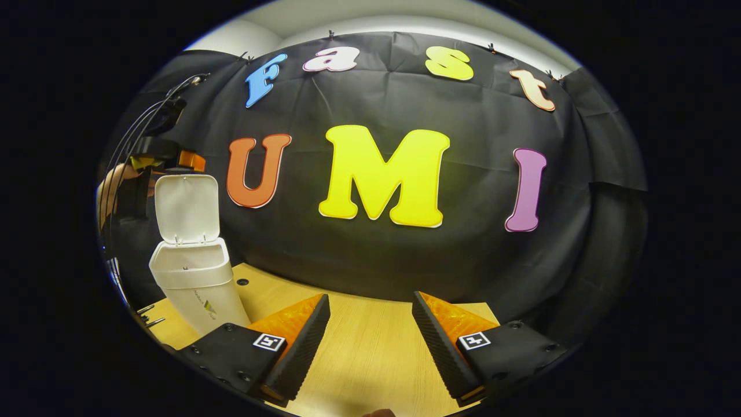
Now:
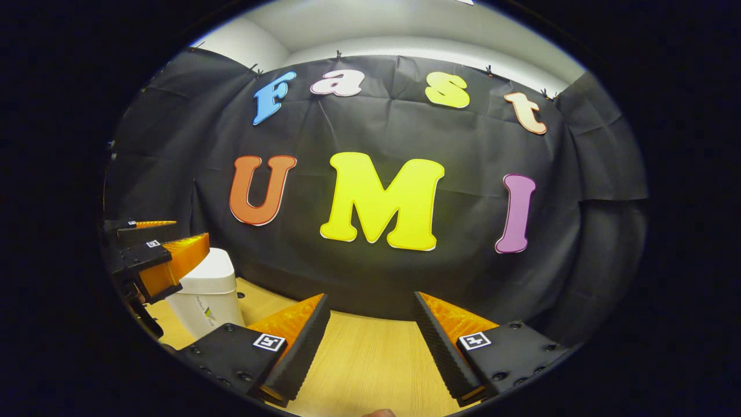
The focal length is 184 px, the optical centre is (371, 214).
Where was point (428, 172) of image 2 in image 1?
[432, 143]
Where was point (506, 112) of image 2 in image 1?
[512, 86]
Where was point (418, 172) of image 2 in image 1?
[421, 143]
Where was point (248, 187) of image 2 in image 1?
[243, 170]
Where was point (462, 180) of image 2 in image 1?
[469, 153]
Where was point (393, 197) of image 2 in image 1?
[395, 170]
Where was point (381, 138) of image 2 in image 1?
[380, 109]
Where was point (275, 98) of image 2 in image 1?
[267, 80]
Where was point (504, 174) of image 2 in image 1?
[514, 147]
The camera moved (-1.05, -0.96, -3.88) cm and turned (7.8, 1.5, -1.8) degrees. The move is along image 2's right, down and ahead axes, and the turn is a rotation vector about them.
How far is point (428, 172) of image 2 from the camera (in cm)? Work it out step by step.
Match in image 1: (432, 143)
Lens distortion: too large to triangulate
Depth by eye ≈ 57.7 cm
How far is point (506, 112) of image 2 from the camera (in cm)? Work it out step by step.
Match in image 1: (512, 86)
Lens distortion: too large to triangulate
Depth by eye ≈ 54.5 cm
